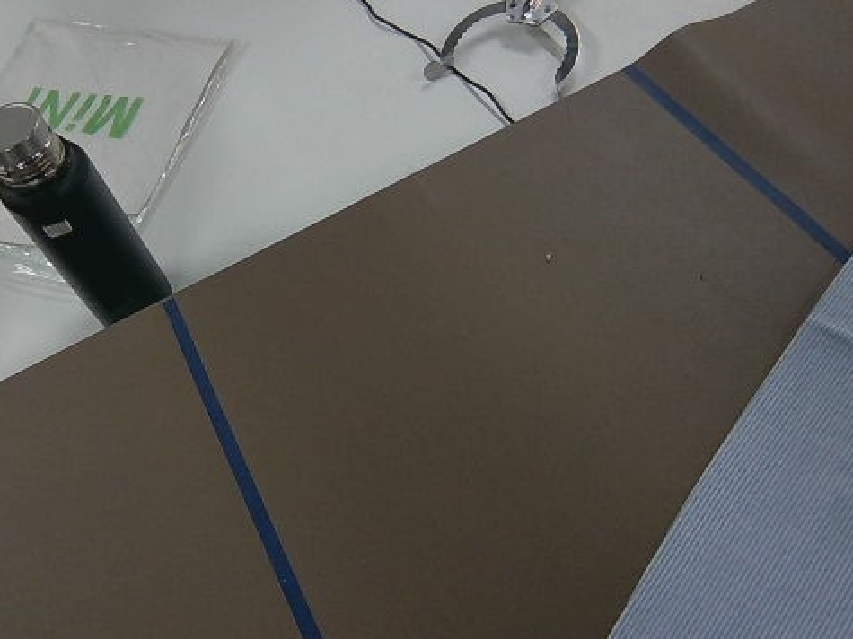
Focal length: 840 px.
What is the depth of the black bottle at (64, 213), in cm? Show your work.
Real span ≈ 6.6 cm
Edges: (29, 236), (106, 187)
Apparent span = sqrt((106 - 29)^2 + (236 - 187)^2) = 91 px
Depth = focal length * real span / apparent span = 840 * 6.6 / 91 = 60.9 cm
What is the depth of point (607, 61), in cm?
80.8
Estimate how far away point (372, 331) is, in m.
0.572
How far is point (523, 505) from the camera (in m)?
0.486
